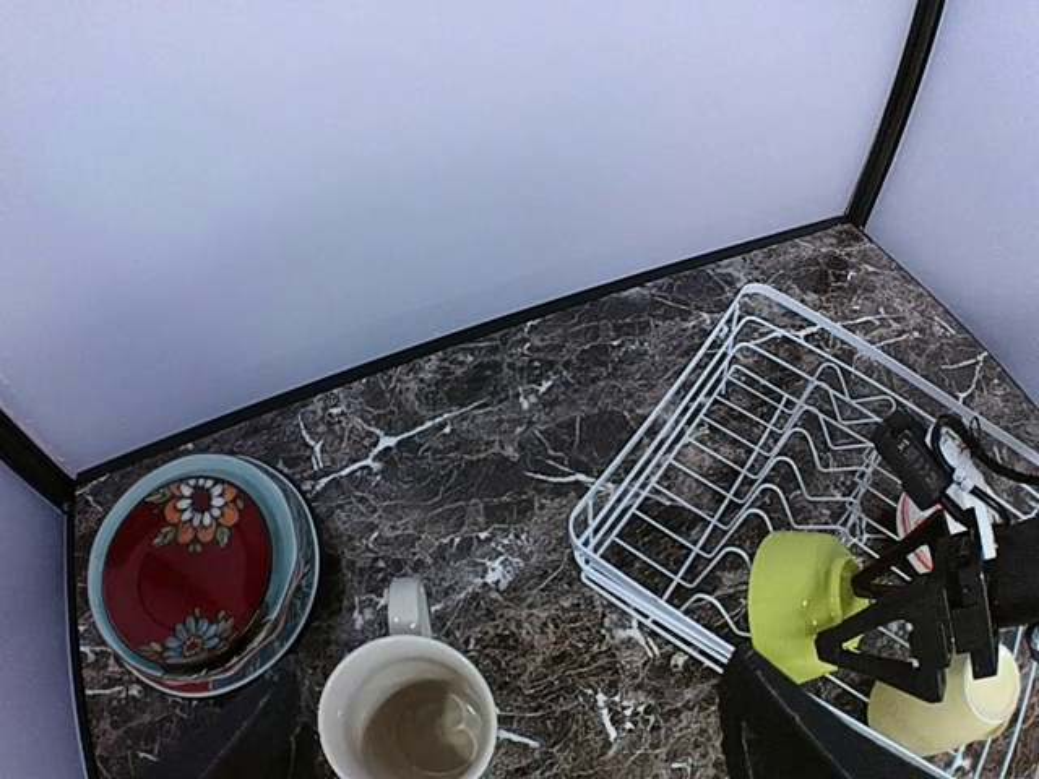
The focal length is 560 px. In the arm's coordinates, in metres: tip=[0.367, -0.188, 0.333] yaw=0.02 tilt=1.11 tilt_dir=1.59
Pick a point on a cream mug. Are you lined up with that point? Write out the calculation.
Cream mug: at (406, 710)
Where the gripper would land if lowered straight down: (521, 756)
Offset right in the image: about -0.081 m
Offset up in the image: about 0.032 m
Image right, in the arm's axes = (cos(yaw), sin(yaw)) = (cos(0.02), sin(0.02)) = (1.000, 0.020)
Image up, in the arm's axes = (-sin(yaw), cos(yaw)) = (-0.020, 1.000)
Move = offset right * image right + offset up * image up = -0.081 * (1.000, 0.020) + 0.032 * (-0.020, 1.000) = (-0.082, 0.030) m
Goal = tip + move = (0.367, -0.188) + (-0.082, 0.030) = (0.285, -0.158) m
Length of the move = sqrt((-0.082)^2 + 0.030^2) = 0.087 m
Lined up (within 0.02 m)? 0.087 >= 0.02, so no
